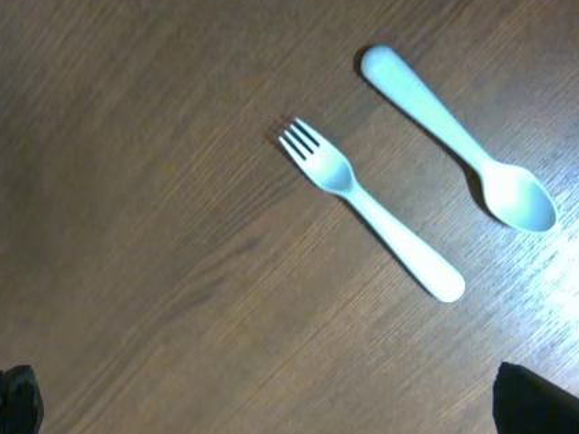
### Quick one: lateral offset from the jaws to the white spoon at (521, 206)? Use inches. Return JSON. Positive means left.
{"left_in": -6.7}

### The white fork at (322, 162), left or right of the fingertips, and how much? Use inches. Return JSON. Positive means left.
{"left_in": -1.7}

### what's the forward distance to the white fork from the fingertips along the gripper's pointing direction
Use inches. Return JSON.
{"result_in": 8.3}

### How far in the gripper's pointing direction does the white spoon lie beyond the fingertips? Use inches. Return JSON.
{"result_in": 7.6}

